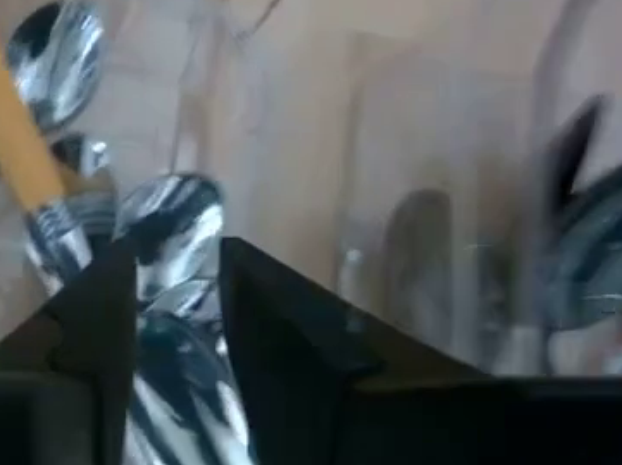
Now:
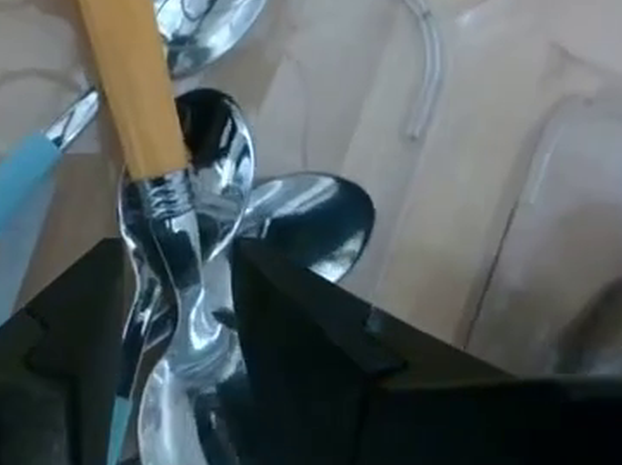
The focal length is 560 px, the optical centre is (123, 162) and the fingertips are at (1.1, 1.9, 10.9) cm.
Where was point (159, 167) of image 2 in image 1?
[41, 198]
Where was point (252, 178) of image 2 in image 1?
[120, 190]
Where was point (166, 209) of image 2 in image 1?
[55, 228]
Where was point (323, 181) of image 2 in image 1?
[172, 179]
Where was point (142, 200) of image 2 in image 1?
[36, 226]
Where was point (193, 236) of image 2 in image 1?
[82, 243]
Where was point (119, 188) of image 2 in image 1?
[22, 221]
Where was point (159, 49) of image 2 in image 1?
[26, 113]
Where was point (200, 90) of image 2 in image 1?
[68, 136]
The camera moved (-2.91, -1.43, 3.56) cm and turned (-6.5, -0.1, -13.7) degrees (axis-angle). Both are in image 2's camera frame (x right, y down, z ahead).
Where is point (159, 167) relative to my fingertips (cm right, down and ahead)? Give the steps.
Match in image 1: (41, 198)
Lens distortion: small
Corrected for the turn = (41, 198) rotated by (6.5, 0.1, 13.7) degrees = (43, 115)
Shift in x = 43 − 159 = -116 px
Pixels from centre = 43 − 123 = -80 px
Depth = (focal length × move right − pixels from centre × move ahead) ÷ shift = (560 × (-2.91) − (-80) × 3.56) ÷ (-116) = (-1629.6 − (-284.8)) ÷ (-116) = -1344.8 ÷ (-116) = 11.6 cm
Right of the camera = (x − centre x) × depth ÷ focal length = (159 − 123) × 11.6 ÷ 560 = 0.7 cm
Down from the camera = (y − centre y) × depth ÷ focal length = (167 − 162) × 11.6 ÷ 560 = 0.1 cm
Offset = (right, down, depth) − fingertips = (0.7, 0.1, 11.6) − (1.1, 1.9, 10.9) = (-0.4, -1.8, 0.7) cm
Between the fingers? maybe
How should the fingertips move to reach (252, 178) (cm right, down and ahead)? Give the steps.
Match in image 1: (120, 190)
Lens distortion: small
Corrected for the turn = (120, 190) rotated by (6.5, 0.1, 13.7) degrees = (122, 126)
Shift in x = 122 − 252 = -130 px
Pixels from centre = 122 − 123 = -1 px
Depth = (focal length × move right − pixels from centre × move ahead) ÷ shift = (560 × (-2.91) − (-1) × 3.56) ÷ (-130) = (-1629.6 − (-3.56)) ÷ (-130) = -1626.04 ÷ (-130) = 12.5 cm
Right of the camera = (x − centre x) × depth ÷ focal length = (252 − 123) × 12.5 ÷ 560 = 2.9 cm
Down from the camera = (y − centre y) × depth ÷ focal length = (178 − 162) × 12.5 ÷ 560 = 0.4 cm
Offset = (right, down, depth) − fingertips = (2.9, 0.4, 12.5) − (1.1, 1.9, 10.9) = (1.8, -1.5, 1.6) cm
Between the fingers? no
